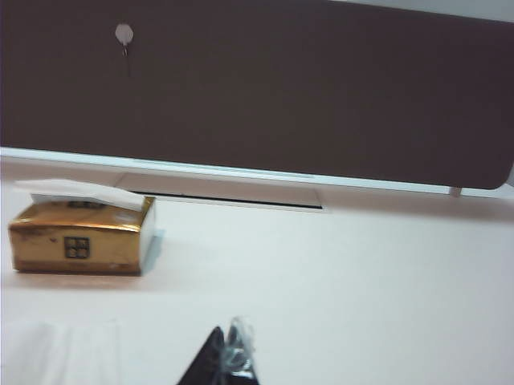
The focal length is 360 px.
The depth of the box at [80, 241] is 0.40 m.
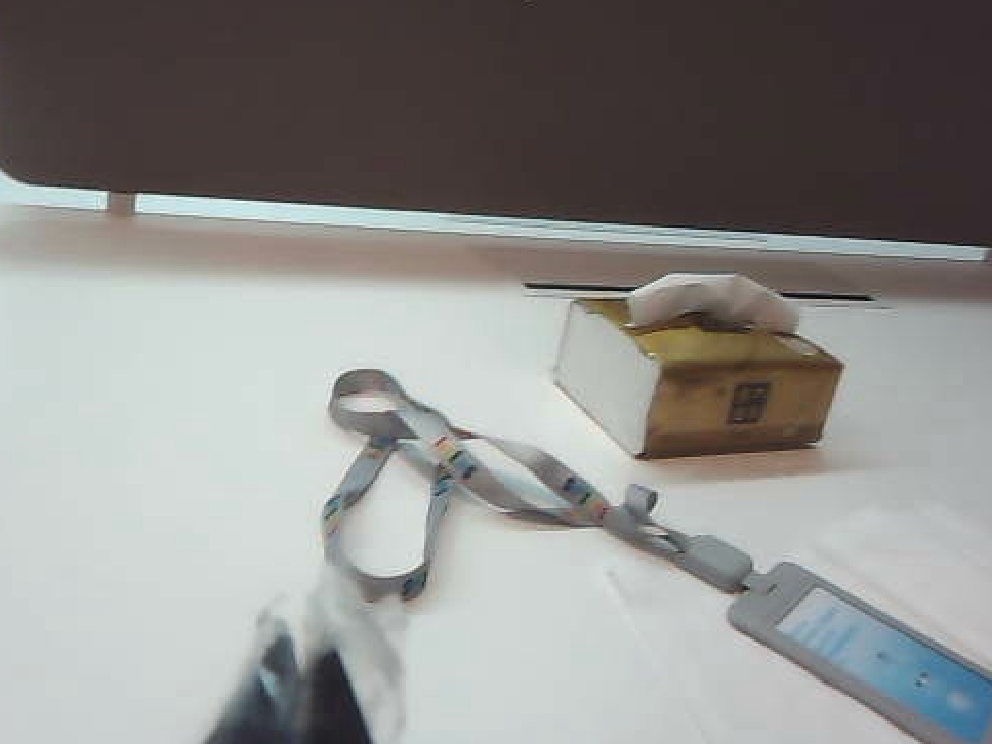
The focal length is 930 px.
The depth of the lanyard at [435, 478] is 0.47 m.
